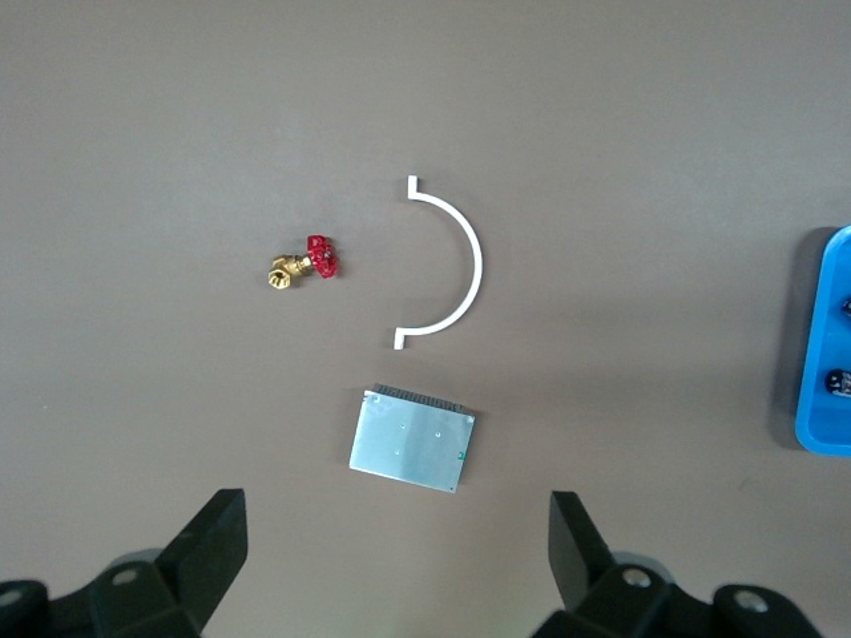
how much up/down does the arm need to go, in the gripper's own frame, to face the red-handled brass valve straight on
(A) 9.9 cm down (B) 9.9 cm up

(B) 9.9 cm up

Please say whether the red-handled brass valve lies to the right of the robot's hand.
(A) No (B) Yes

(A) No

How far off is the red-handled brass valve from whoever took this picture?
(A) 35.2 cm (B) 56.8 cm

(B) 56.8 cm

